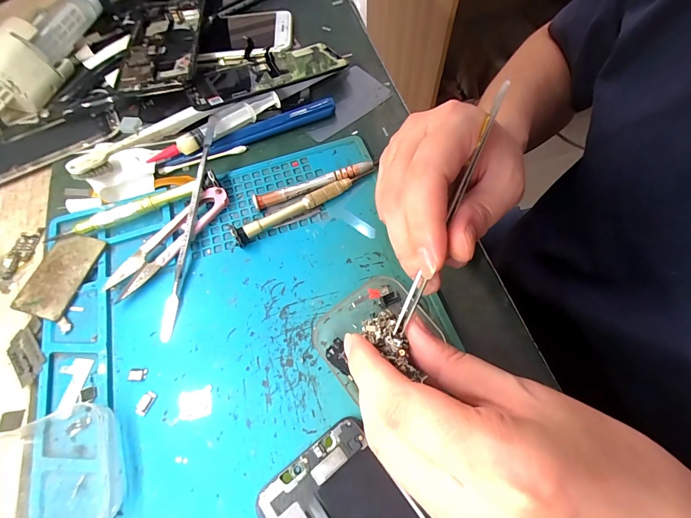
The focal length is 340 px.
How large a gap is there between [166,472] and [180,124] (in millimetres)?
241

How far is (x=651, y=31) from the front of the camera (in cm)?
20.3

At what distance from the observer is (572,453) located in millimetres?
114

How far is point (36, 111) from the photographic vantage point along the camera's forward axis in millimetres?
308

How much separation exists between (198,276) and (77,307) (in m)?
0.08

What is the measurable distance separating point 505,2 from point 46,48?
1.43m

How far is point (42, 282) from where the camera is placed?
22.8 centimetres

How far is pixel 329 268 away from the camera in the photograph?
9.10 inches

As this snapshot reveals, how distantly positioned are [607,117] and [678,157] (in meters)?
0.06

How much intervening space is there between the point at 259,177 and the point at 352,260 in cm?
10.4

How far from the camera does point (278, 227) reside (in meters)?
0.25

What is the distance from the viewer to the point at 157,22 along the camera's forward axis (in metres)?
0.34

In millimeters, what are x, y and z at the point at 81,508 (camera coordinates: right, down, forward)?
(-136, 128, 173)

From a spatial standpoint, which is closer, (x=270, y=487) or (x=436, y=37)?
(x=270, y=487)

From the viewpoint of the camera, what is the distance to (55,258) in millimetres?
235

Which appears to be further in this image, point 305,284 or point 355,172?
point 355,172

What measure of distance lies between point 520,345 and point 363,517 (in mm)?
130

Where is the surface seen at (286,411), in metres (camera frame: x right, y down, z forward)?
(-0.034, 0.087, 0.194)

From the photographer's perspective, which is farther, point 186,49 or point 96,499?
point 186,49

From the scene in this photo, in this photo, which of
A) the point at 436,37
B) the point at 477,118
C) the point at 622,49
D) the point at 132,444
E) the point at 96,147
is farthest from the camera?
the point at 436,37

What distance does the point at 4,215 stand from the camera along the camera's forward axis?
268 mm

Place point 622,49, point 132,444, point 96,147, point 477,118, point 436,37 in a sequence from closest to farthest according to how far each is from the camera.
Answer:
1. point 477,118
2. point 132,444
3. point 622,49
4. point 96,147
5. point 436,37

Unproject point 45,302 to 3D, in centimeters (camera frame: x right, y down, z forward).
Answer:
(-19.7, 2.8, 22.2)
